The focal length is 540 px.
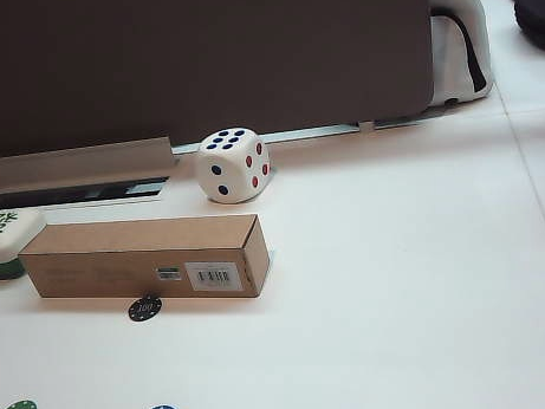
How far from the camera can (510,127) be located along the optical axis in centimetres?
77.9

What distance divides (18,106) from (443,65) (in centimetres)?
70.7

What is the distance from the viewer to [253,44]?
79.9 cm

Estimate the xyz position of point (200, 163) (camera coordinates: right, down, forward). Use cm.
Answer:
(-10.0, -5.7, 74.7)

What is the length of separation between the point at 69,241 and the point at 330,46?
44.8 cm

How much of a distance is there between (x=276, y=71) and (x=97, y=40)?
11.01 inches

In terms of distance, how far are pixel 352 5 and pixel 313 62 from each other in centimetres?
9.4

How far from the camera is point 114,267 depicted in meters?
0.608

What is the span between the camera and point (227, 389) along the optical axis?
1.571 ft

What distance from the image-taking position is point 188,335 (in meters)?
0.551

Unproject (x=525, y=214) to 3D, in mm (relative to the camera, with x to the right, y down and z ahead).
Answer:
(278, 12, 605)

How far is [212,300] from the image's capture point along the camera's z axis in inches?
23.27

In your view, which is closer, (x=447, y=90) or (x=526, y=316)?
(x=526, y=316)

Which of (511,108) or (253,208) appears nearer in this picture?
(253,208)

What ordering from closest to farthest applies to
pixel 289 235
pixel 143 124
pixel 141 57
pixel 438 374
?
pixel 438 374, pixel 289 235, pixel 141 57, pixel 143 124

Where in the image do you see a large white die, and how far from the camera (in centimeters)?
(232, 164), 72.4 centimeters

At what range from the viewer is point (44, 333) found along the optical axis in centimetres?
60.3

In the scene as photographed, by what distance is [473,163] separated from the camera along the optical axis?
2.358 ft
